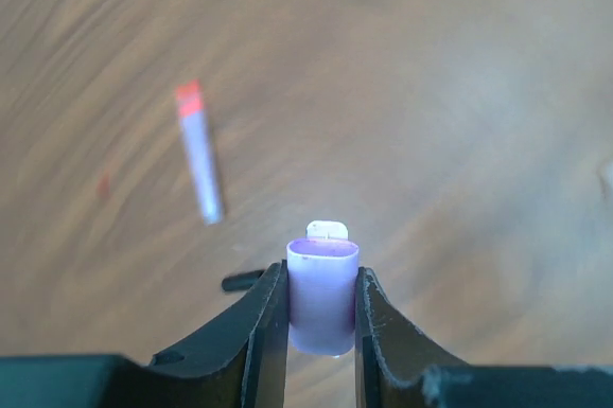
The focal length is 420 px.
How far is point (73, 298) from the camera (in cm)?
33.6
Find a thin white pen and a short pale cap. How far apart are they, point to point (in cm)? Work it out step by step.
Thin white pen: pixel (198, 151), depth ~ 29.8 cm
Short pale cap: pixel (320, 303), depth ~ 12.8 cm
Offset in the image plane ~ 12.1 cm
Depth offset = 29.8 - 12.8 = 17.0 cm
Distance = sqrt(offset in the image plane**2 + depth offset**2) = sqrt(12.1**2 + 17.0**2) = 20.9 cm
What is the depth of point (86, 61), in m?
0.33
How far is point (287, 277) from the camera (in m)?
0.13
